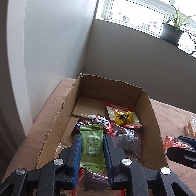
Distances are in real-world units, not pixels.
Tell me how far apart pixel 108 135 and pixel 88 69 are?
0.75 m

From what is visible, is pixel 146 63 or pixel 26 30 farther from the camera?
pixel 146 63

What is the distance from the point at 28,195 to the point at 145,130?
238 mm

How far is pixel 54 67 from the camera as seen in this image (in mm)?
310

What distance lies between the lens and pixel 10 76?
0.13 m

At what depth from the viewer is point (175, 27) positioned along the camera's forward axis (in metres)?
0.58

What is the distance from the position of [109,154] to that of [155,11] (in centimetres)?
166.0

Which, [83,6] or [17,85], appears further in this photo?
[83,6]

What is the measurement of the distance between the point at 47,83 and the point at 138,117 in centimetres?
23.5

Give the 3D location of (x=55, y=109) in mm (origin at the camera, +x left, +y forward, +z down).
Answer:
(97, 279, 27)

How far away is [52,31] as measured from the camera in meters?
0.23

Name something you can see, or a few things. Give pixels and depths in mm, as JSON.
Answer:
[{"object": "potted plant", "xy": [172, 31], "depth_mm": 614}, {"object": "open cardboard box", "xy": [153, 115], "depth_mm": 235}, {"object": "bread packet", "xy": [195, 127], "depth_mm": 275}, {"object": "green candy packet", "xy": [90, 145], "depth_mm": 112}]

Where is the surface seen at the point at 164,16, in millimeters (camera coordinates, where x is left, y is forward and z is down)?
(-808, 1152, -993)

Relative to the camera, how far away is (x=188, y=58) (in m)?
0.68

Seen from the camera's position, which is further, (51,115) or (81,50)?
(81,50)

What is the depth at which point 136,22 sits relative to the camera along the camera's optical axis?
1.27m

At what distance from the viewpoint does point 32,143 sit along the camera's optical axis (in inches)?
7.77

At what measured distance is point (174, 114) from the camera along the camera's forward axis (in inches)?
14.52
